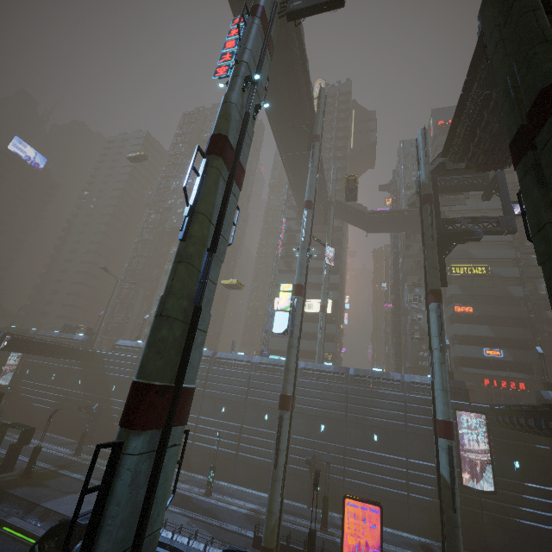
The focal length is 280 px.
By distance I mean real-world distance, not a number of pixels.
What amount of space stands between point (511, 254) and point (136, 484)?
52398 millimetres

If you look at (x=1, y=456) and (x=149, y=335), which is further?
(x=1, y=456)

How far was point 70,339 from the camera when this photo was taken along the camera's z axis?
4616 cm

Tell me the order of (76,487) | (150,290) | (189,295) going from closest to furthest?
(189,295)
(76,487)
(150,290)

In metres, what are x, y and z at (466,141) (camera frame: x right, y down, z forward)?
(14.02, -9.89, 20.34)

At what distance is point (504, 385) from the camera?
3744cm

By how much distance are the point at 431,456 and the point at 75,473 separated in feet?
116

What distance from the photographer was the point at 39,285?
74562 mm

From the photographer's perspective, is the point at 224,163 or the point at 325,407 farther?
the point at 325,407

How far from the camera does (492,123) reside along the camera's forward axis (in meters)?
17.8

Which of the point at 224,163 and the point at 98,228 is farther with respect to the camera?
the point at 98,228

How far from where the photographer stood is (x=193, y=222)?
29.8ft

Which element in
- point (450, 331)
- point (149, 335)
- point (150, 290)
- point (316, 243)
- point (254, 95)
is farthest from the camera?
point (150, 290)

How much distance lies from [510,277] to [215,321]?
2116 inches

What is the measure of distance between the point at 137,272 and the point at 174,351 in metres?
64.0

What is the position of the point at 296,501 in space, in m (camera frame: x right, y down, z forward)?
(2.12, 23.56, 28.83)

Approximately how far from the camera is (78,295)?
7138 centimetres

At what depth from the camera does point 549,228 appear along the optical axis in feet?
23.8

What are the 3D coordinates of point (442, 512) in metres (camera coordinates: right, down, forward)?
(10.29, 14.60, 17.02)

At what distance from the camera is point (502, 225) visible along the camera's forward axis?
2261 cm

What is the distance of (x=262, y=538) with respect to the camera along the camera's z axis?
1788 centimetres

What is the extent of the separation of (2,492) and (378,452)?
33.2 m

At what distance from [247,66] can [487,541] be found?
39522mm
